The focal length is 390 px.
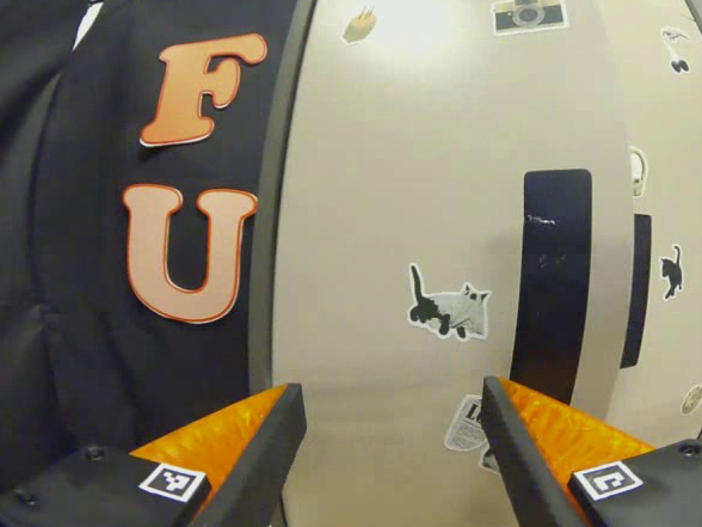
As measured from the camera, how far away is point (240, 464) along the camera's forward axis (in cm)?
9.1

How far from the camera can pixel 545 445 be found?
3.65 inches

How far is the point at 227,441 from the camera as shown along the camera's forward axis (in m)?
0.102

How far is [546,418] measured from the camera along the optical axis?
108mm
